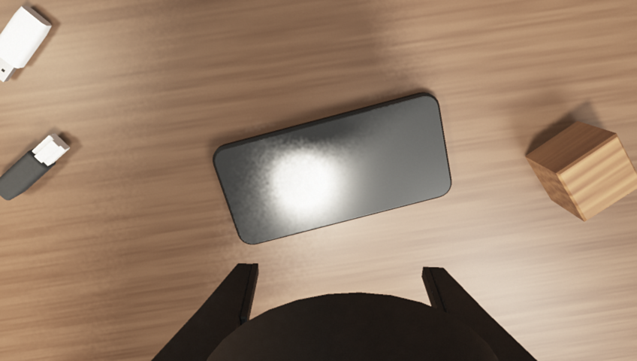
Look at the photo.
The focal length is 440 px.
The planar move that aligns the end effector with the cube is 0.142 m to the right and 0.002 m up.
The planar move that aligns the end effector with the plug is 0.176 m to the left and 0.001 m up.
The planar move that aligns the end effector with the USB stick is 0.170 m to the left and 0.070 m up.
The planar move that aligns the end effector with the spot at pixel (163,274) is 0.114 m to the left and 0.082 m down.
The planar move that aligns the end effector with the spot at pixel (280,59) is 0.031 m to the left and 0.057 m up.
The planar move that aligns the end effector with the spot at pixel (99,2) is 0.130 m to the left and 0.088 m up.
